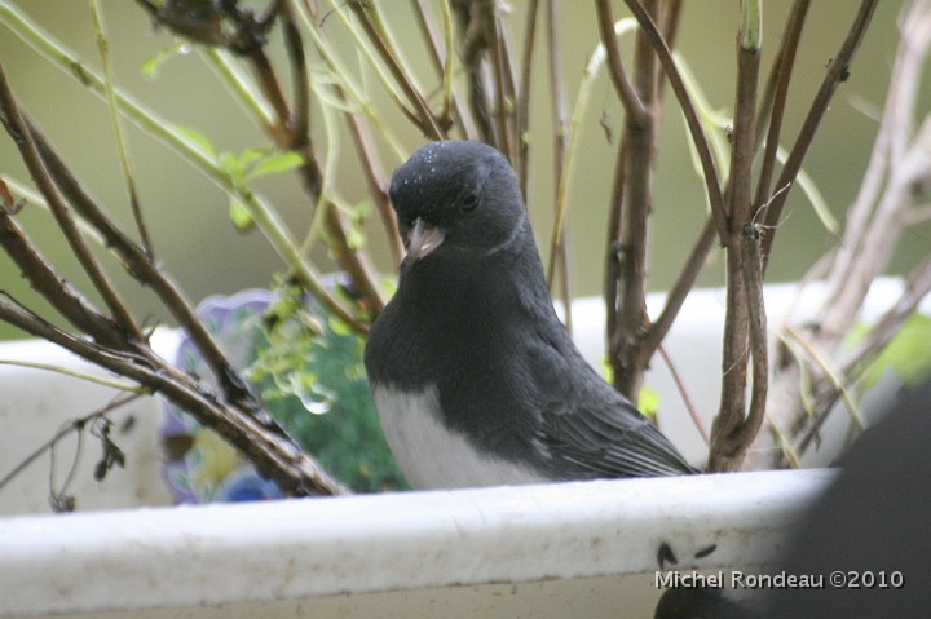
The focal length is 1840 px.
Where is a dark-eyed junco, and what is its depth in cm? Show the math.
Pixel: (489, 345)
Edges: (409, 162), (551, 480)
Span in the image = √((551 − 409)² + (480 − 162)²) = 348 px
Physical span ≈ 7.7 cm
Depth = focal length × physical span ÷ span in the image = 1840 × 7.7 ÷ 348 = 40.7 cm
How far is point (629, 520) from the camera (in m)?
0.308
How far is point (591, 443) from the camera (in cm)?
41.6
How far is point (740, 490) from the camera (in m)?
0.313
